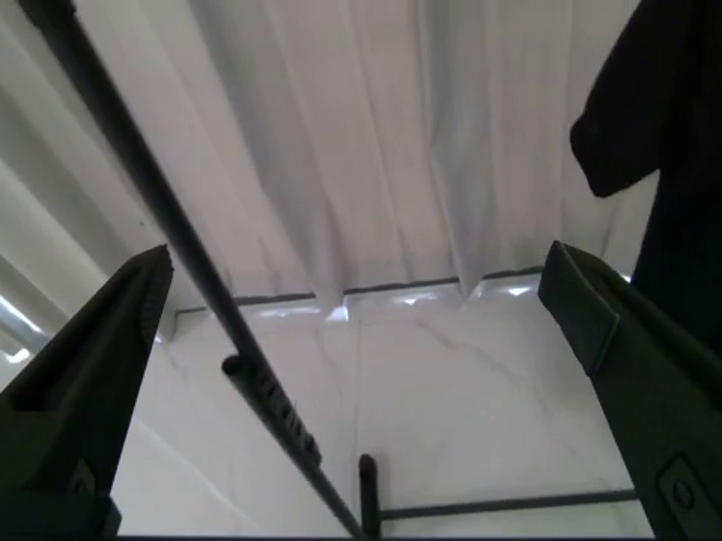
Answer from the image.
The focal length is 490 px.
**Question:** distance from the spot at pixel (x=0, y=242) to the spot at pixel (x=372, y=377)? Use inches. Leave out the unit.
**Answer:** 40.0

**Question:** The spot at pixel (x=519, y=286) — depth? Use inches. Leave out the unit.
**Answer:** 53.7

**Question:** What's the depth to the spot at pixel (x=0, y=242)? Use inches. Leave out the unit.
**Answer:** 45.6

